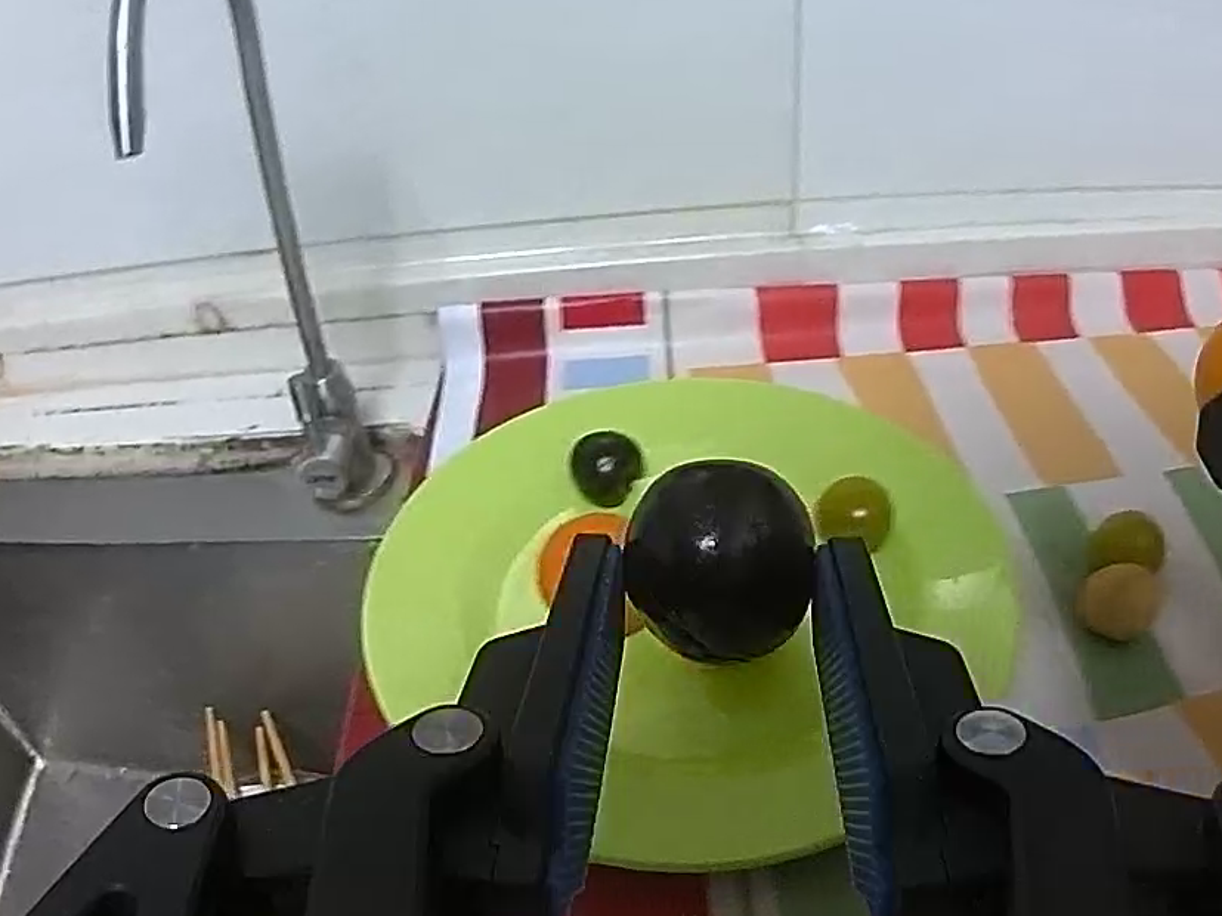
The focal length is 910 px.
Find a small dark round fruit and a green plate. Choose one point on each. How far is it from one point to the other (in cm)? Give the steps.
Small dark round fruit: pixel (723, 551), depth ≈ 11.7 cm
Green plate: pixel (714, 771), depth ≈ 24.0 cm
Offset across the image ≈ 9.7 cm
Depth offset = 24.0 - 11.7 = 12.3 cm
Distance = √(offset across the image² + depth offset²) = √(9.7² + 12.3²) = 15.7 cm
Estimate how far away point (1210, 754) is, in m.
0.236
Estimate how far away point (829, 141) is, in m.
0.433
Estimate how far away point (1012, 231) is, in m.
0.463
